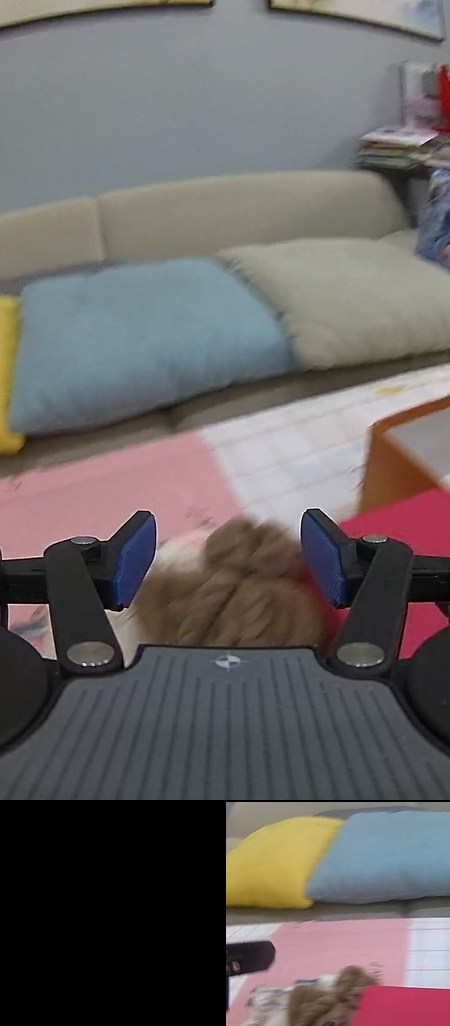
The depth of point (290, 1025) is 34 centimetres.
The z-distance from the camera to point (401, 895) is 64 centimetres.
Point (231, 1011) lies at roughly 47 centimetres from the camera.
